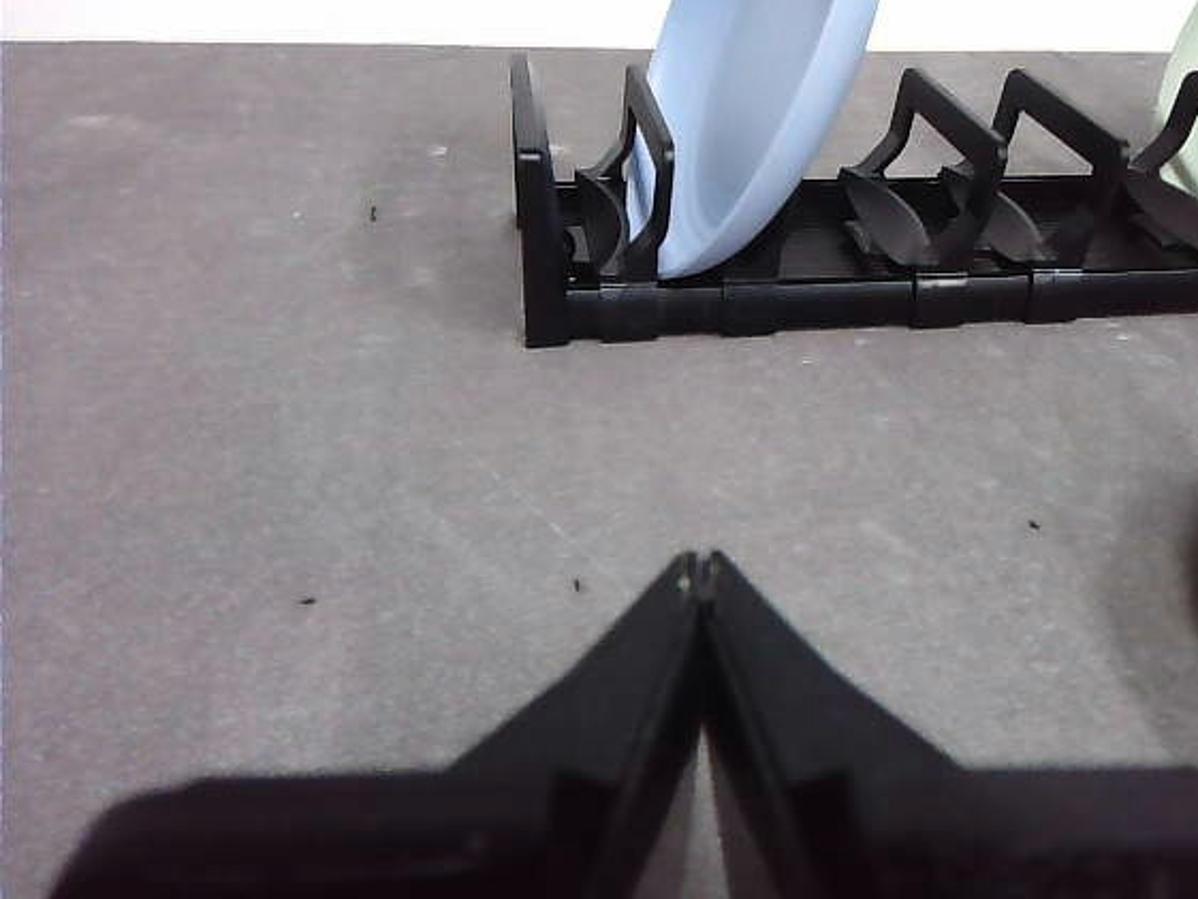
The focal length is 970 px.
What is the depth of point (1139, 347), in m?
0.412
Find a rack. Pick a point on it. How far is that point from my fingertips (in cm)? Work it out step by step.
Where the fingertips would meet: pixel (707, 621), depth ≈ 12.3 cm
Rack: pixel (970, 242), depth ≈ 40.9 cm
Forward = object depth − fingertip depth = 40.9 − 12.3 = 28.6 cm
Right of the fingertips ≈ 11.3 cm
Down from the fingertips ≈ -9.1 cm
Total distance = √(forward² + right² + down²) = √(28.6² + 11.3² + (-9.1)²) = 32.1 cm
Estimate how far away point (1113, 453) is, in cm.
34.9
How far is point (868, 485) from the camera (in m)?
0.325
